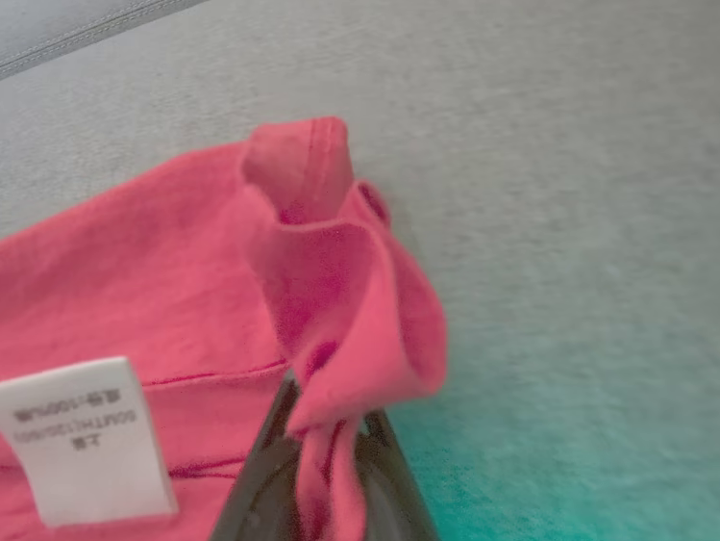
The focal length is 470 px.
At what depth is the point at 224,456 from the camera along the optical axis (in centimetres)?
9.2

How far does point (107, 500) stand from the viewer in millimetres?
81

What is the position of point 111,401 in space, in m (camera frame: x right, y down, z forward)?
(-0.042, 0.022, 0.075)

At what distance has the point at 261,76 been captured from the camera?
7.54 inches

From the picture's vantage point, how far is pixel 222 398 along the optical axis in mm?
99

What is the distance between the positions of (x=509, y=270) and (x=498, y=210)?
0.75 inches

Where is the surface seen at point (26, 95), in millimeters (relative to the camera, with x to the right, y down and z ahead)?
(-176, -93, 248)

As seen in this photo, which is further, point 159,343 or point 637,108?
point 637,108

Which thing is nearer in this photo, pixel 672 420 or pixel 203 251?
pixel 672 420

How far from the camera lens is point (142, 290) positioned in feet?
0.385

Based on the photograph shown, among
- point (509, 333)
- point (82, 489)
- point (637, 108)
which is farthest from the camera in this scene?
point (637, 108)

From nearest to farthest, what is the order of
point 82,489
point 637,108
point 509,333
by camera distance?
point 82,489 → point 509,333 → point 637,108

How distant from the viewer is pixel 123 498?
82 millimetres

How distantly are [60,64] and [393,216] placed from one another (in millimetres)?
246

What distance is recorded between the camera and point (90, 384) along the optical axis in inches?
2.92

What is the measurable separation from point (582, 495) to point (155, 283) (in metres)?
0.105

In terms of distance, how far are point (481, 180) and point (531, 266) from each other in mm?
31

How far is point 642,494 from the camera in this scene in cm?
8.3

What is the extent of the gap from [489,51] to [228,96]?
0.308 feet

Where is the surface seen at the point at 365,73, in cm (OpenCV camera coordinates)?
(0.2, -6.8, 17.7)

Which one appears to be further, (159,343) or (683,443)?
(159,343)

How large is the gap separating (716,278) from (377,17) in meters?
0.157

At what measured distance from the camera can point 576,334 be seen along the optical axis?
10.3cm
